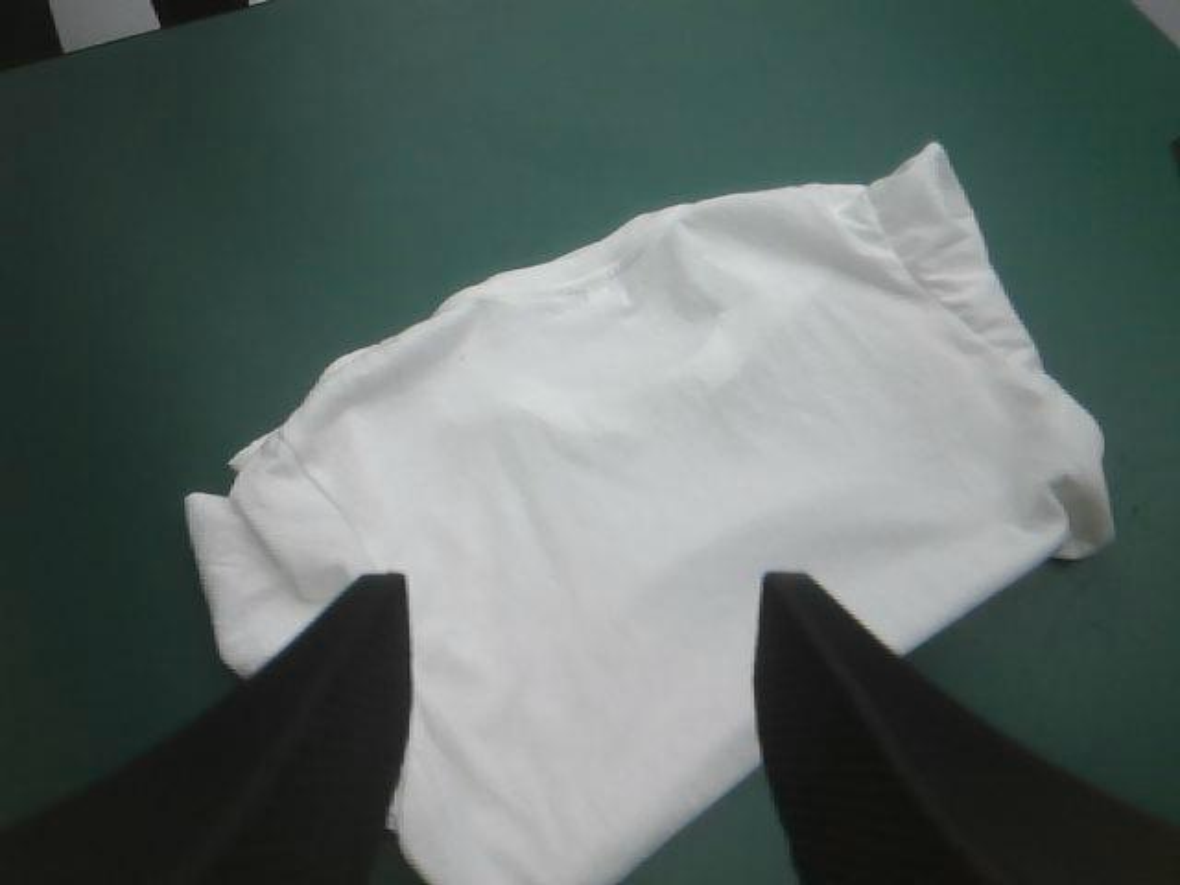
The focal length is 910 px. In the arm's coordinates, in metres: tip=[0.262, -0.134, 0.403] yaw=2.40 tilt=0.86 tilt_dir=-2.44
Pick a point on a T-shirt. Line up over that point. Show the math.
T-shirt: pixel (788, 378)
Where the gripper would land: (496, 814)
Gap right in the image ≈ 0.163 m
Gap up in the image ≈ 0.222 m
Image right, in the arm's axes = (cos(yaw), sin(yaw)) = (cos(2.40), sin(2.40)) = (-0.737, 0.675)
Image up, in the arm's axes = (-sin(yaw), cos(yaw)) = (-0.675, -0.737)
Move = gap right × image right + gap up × image up = 0.163 × (-0.737, 0.675) + 0.222 × (-0.675, -0.737) = (-0.270, -0.054) m
Target = tip + move = (0.262, -0.134) + (-0.270, -0.054) = (-0.008, -0.188) m
Length of the move = √((-0.270)² + (-0.054)²) = 0.275 m
Lined up before moving (within 0.02 m)? 0.275 ≥ 0.02, so no
